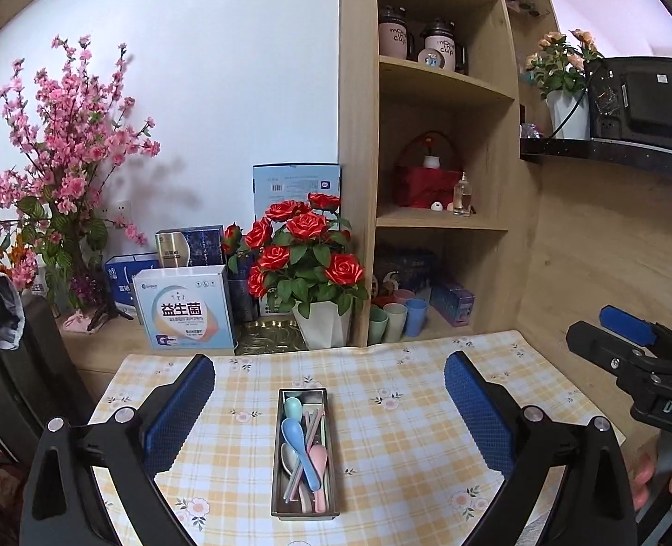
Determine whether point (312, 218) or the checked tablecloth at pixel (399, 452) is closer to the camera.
The checked tablecloth at pixel (399, 452)
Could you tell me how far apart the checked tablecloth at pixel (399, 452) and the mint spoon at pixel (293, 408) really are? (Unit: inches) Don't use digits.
Nine inches
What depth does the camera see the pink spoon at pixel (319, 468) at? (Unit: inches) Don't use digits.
Fifteen inches
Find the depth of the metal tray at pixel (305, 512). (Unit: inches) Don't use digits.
Twelve inches
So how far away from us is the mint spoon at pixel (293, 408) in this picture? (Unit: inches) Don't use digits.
Twenty-one inches
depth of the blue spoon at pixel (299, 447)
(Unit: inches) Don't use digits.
Seventeen inches
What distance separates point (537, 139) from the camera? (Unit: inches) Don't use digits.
Twenty-two inches
